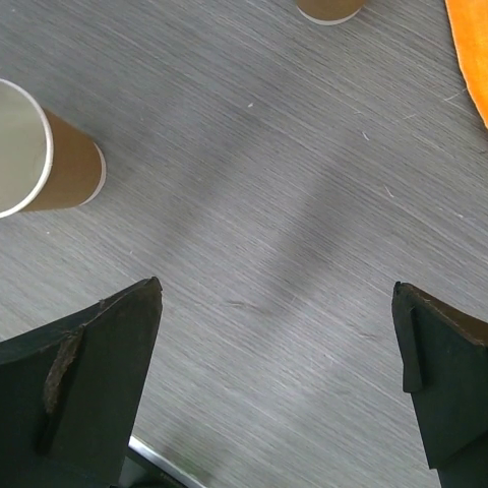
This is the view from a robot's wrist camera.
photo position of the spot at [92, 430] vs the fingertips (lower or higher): lower
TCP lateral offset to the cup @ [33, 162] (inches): left by 6
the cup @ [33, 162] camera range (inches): 10
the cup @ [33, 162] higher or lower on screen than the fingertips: higher
